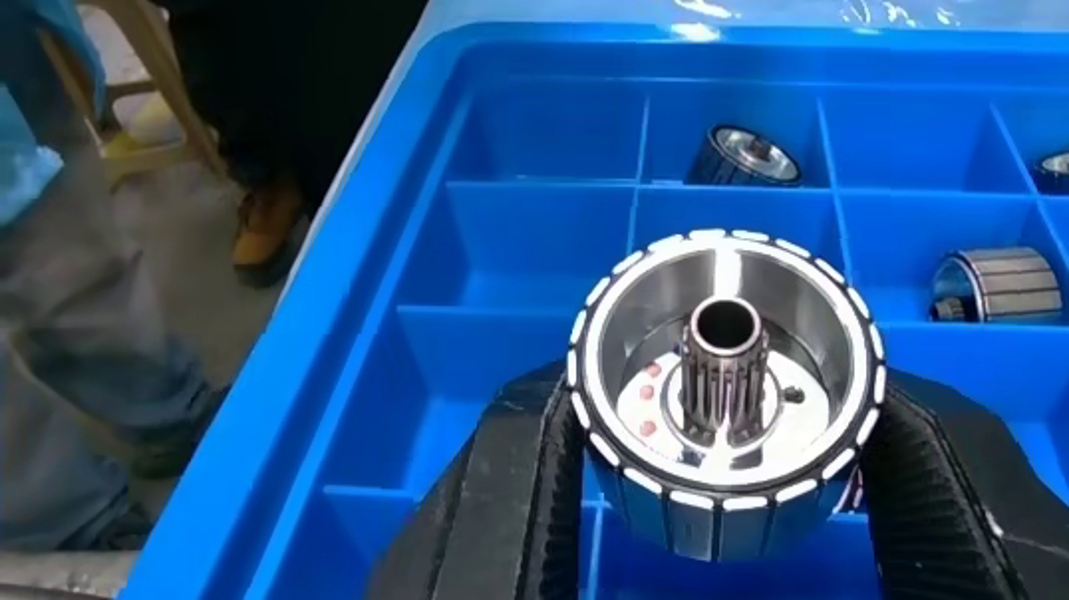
The estimated depth of the metal roller at 726,390 from the camera is 8.0 centimetres.
The metal roller at 726,390 has a width of 3.3 centimetres.
